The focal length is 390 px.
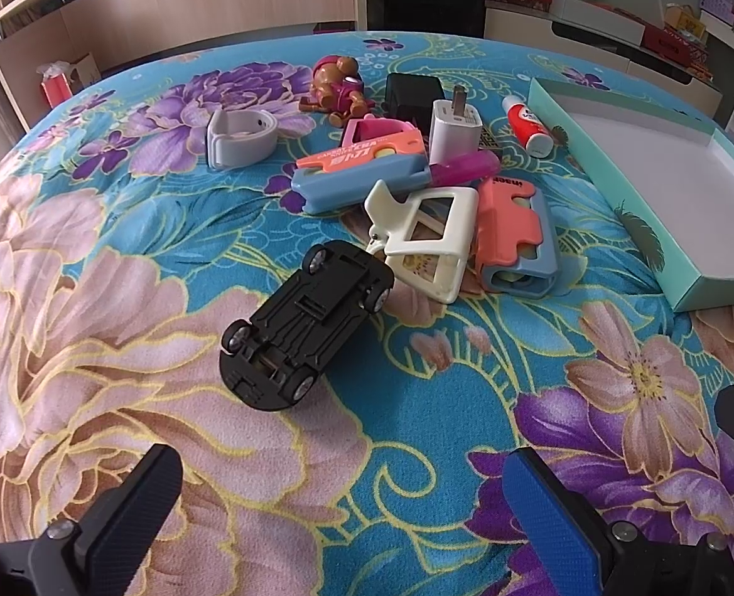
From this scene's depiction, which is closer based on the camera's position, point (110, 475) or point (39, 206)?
point (110, 475)

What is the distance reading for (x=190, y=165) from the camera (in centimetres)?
23.9

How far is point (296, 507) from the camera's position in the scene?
0.382 ft

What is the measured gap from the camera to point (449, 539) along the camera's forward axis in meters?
0.110

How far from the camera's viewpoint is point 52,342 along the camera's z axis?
0.503 ft

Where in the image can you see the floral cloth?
(80, 332)

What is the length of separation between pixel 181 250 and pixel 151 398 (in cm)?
8.2

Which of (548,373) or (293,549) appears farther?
(548,373)

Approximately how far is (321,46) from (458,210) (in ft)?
1.146

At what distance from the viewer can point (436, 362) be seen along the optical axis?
0.149 metres

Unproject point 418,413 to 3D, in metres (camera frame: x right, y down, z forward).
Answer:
(0.019, 0.042, 0.137)

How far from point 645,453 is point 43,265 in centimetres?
34.6

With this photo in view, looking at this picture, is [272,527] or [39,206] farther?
[39,206]

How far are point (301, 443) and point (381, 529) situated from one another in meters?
0.043

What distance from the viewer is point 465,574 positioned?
102 millimetres

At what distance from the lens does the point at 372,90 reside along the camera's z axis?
30.5cm

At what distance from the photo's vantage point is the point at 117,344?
153 mm

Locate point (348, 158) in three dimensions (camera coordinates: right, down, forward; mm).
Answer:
(-9, -71, 187)
